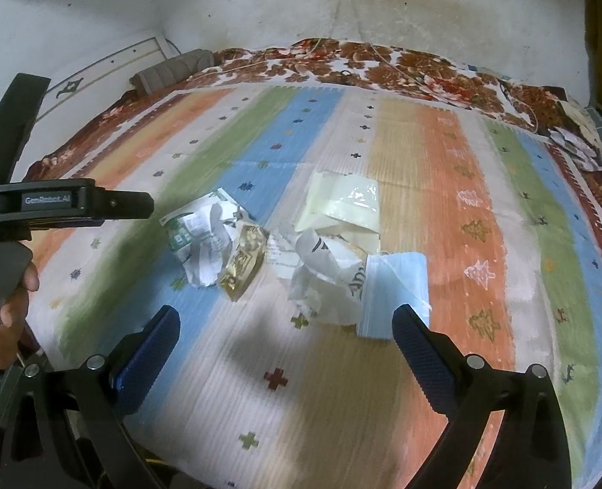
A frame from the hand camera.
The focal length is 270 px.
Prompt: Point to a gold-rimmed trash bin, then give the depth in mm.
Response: I can't find the gold-rimmed trash bin in this picture.

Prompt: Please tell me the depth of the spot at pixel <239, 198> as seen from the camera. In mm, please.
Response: From the lens, the spot at pixel <239, 198> is about 361mm away.

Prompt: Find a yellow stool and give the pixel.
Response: I can't tell, because I don't see any yellow stool.

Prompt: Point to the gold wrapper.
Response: <242, 264>

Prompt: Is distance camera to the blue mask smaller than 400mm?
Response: yes

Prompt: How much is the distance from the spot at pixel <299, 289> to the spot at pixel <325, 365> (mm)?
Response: The segment joining the spot at pixel <299, 289> and the spot at pixel <325, 365> has a length of 71mm.

